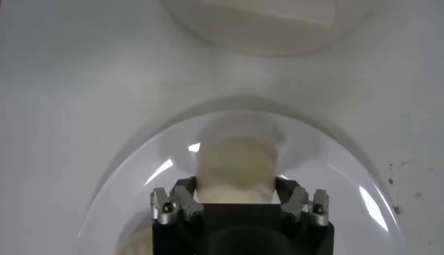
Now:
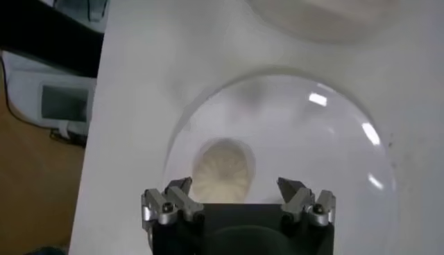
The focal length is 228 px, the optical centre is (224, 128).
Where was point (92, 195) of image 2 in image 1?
out of view
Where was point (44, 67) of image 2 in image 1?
out of view
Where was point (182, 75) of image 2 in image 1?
[95, 132]
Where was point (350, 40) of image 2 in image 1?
[308, 58]
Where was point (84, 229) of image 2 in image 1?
out of view
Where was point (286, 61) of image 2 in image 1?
[229, 95]
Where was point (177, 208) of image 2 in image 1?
on the gripper
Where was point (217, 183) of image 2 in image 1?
out of view
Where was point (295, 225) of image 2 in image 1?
on the gripper
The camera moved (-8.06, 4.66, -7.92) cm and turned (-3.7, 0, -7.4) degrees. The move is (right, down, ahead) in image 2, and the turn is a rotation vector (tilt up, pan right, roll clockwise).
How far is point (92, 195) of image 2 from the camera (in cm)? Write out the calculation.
Match in image 1: out of view, so can't triangulate
Depth by eye: about 31.5 cm
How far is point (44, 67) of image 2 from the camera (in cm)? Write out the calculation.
Match in image 1: out of view, so can't triangulate
Depth by eye: about 82.6 cm
